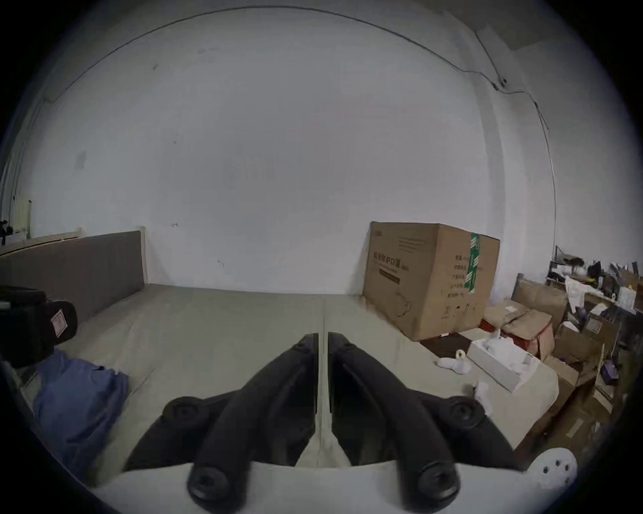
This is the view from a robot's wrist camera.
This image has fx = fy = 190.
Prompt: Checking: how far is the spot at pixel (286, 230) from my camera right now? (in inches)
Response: Roughly 43.5 inches.

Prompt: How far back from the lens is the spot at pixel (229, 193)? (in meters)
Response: Somewhere near 0.995 meters.

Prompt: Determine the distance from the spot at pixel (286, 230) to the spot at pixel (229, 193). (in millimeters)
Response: Somewhere around 411 millimeters.

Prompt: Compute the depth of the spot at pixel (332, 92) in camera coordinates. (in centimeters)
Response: Around 96.2 centimeters.

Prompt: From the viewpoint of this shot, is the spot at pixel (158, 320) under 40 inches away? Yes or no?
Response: yes

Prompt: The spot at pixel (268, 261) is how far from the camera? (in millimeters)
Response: About 1111 millimeters.

